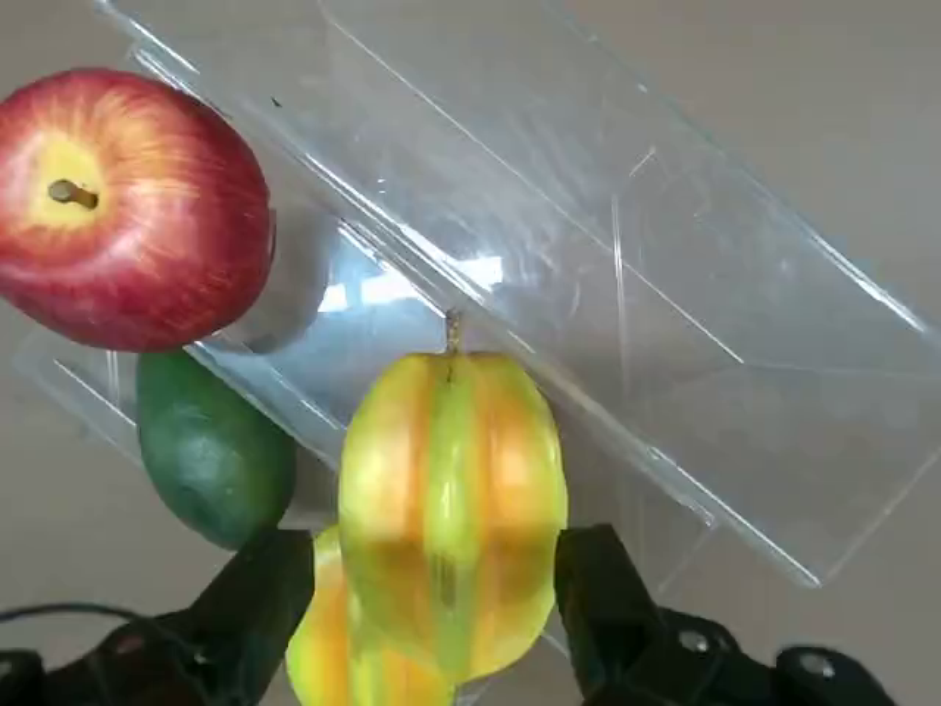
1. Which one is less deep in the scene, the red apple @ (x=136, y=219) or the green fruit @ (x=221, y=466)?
The red apple.
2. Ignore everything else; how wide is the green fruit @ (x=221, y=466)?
50 millimetres.
